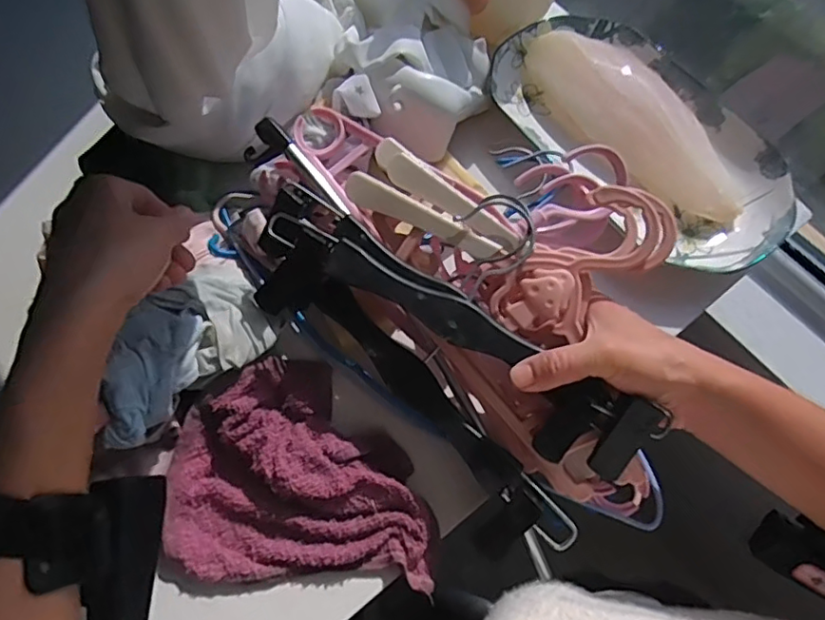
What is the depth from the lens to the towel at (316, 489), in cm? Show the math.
Edge pixels: (162, 529), (436, 529)
True span across the view ~ 19.3 cm
Apparent span = 436 - 162 = 274 px
Focal length ~ 580 px
Depth = focal length * true span / apparent span = 580 * 19.3 / 274 = 40.9 cm
